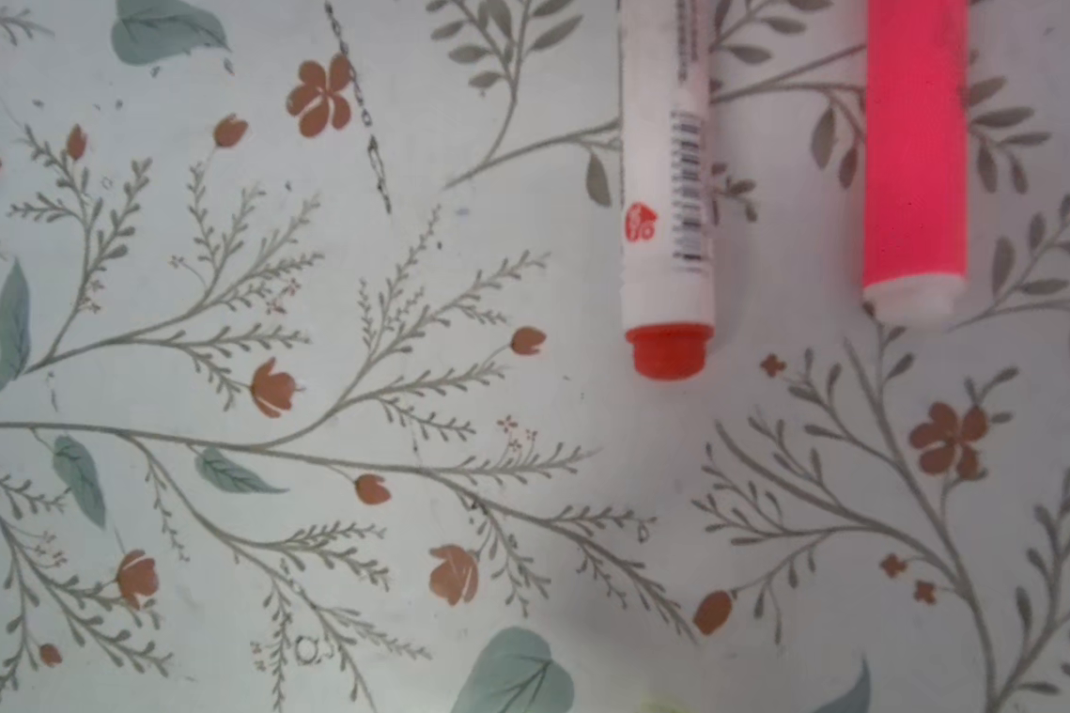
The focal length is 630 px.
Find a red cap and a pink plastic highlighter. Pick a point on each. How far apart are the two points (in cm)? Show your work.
Red cap: at (665, 345), depth ≈ 11.0 cm
Pink plastic highlighter: at (915, 219), depth ≈ 10.0 cm
Gap in the image plane ≈ 4.2 cm
Depth gap = 11.0 − 10.0 = 1.0 cm
Straight-line distance = √(gap in the image plane² + depth gap²) = √(4.2² + 1.0²) = 4.3 cm
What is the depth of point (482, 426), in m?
0.129
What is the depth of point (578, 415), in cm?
12.5
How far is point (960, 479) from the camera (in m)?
0.112
